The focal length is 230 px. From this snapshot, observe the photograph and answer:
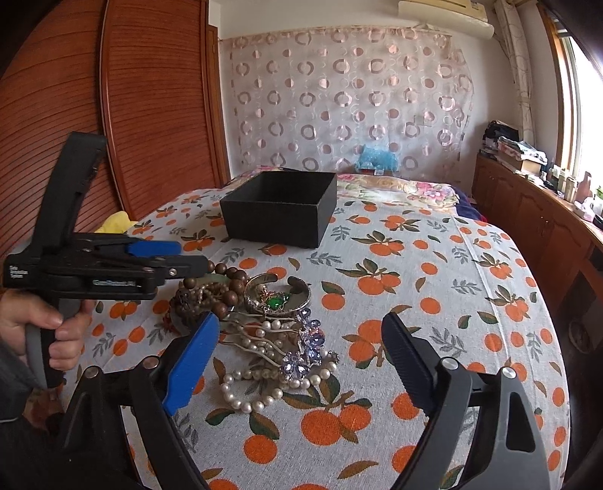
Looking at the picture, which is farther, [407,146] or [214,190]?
[407,146]

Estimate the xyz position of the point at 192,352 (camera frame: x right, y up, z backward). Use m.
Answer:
(-0.043, -0.039, -0.079)

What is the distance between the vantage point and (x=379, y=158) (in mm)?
1826

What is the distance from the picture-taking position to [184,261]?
6.54 inches

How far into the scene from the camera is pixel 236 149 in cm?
221.6

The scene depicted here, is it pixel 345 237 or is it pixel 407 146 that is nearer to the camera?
pixel 345 237

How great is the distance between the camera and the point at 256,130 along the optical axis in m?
2.055

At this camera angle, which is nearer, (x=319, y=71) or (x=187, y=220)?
(x=187, y=220)

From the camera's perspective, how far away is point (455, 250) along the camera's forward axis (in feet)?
0.835

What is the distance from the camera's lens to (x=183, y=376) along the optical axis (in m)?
0.067

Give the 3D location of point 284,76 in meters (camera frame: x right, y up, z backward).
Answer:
(-0.148, 1.630, -1.676)

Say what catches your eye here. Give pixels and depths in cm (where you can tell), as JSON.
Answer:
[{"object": "green stone", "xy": [277, 302], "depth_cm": 20.3}, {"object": "pearl necklace", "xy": [245, 400]}, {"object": "yellow plush toy", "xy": [117, 222], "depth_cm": 55.3}, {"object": "wooden wardrobe", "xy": [113, 113]}, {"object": "brown wooden bead bracelet", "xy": [230, 275]}, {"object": "open black box", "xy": [279, 215], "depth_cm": 26.2}]

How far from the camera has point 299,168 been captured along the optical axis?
7.163 ft

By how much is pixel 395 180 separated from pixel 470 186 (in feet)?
3.747

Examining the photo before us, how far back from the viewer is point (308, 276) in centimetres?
23.9

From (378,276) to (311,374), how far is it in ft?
0.413

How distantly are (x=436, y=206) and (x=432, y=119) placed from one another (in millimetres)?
1121

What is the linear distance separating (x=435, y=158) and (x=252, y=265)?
6.900 ft
